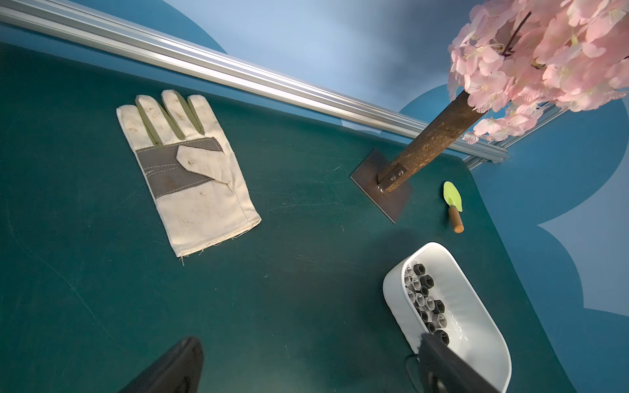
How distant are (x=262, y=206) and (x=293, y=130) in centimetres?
18.1

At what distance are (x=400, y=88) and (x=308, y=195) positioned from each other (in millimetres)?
299

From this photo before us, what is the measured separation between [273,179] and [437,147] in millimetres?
294

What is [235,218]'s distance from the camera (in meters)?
0.333

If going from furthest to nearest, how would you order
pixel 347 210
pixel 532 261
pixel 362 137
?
pixel 532 261, pixel 362 137, pixel 347 210

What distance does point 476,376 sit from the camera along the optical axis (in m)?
0.066

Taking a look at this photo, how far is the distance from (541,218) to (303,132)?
2.248ft

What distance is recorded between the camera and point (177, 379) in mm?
78

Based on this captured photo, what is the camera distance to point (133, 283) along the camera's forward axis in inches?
10.16

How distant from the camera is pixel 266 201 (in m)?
0.369

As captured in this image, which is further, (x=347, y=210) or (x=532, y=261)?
(x=532, y=261)

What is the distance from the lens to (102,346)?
0.748 ft

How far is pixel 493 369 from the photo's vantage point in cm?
39.1

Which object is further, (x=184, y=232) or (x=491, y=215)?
(x=491, y=215)

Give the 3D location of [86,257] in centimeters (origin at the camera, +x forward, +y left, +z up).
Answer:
(25.0, 25.5, -5.0)

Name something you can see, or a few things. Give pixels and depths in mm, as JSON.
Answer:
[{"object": "box", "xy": [423, 299], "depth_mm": 418}, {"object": "beige work glove", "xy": [191, 177], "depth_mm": 329}]

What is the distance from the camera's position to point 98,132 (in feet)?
1.001

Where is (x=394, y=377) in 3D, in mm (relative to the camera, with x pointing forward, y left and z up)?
(346, -132, -247)
